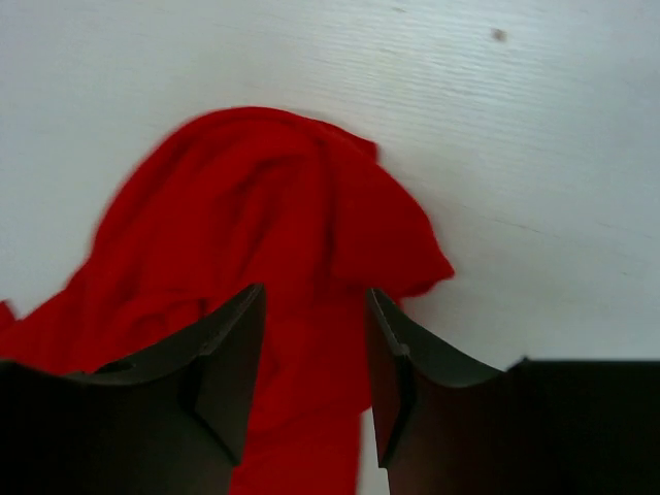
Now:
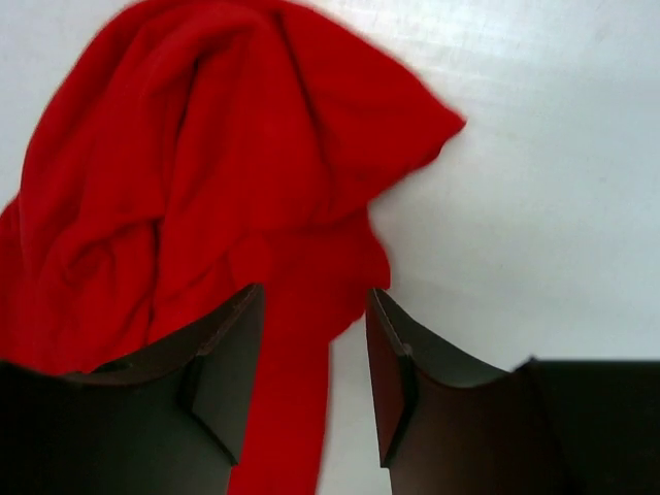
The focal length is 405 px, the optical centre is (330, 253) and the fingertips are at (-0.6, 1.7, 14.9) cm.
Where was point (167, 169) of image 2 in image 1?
[218, 260]
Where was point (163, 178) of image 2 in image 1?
[214, 268]
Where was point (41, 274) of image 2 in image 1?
[102, 340]
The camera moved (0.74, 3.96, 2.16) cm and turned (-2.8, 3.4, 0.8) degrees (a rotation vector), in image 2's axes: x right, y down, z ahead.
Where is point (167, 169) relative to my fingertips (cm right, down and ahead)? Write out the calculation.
Same point in image 1: (218, 260)
Lens distortion: small
Without the rotation = (218, 260) rotated by (2.8, -3.4, -0.8) degrees = (192, 242)
Disparity in y = 242 - 169 = 73 px
Pixels from centre = 242 - 253 = -11 px
Depth = (focal length · move down - pixels from centre · move ahead) / disparity = (405 · 3.96 - (-11) · 2.16) / 73 = (1603.8 - (-23.76)) / 73 = 1627.56 / 73 = 22.3 cm
Right of the camera = (x - centre x) · depth / focal length = (167 - 330) · 22.3 / 405 = -9.0 cm
Down from the camera = (y - centre y) · depth / focal length = (169 - 253) · 22.3 / 405 = -4.6 cm
From the fingertips = (right, down, depth) - fingertips = (-9.0, -4.6, 22.3) - (-0.6, 1.7, 14.9) = (-8.4, -6.3, 7.4) cm
Would closing now pinch that exact spot? no
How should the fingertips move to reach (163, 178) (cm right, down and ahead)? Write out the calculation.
Same point in image 1: (214, 268)
Lens distortion: small
Without the rotation = (214, 268) rotated by (2.8, -3.4, -0.8) degrees = (188, 250)
Disparity in y = 250 - 178 = 72 px
Pixels from centre = 250 - 253 = -3 px
Depth = (focal length · move down - pixels from centre · move ahead) / disparity = (405 · 3.96 - (-3) · 2.16) / 72 = (1603.8 - (-6.48)) / 72 = 1610.28 / 72 = 22.4 cm
Right of the camera = (x - centre x) · depth / focal length = (163 - 330) · 22.4 / 405 = -9.2 cm
Down from the camera = (y - centre y) · depth / focal length = (178 - 253) · 22.4 / 405 = -4.1 cm
From the fingertips = (right, down, depth) - fingertips = (-9.2, -4.1, 22.4) - (-0.6, 1.7, 14.9) = (-8.6, -5.8, 7.5) cm
Would closing now pinch that exact spot? no
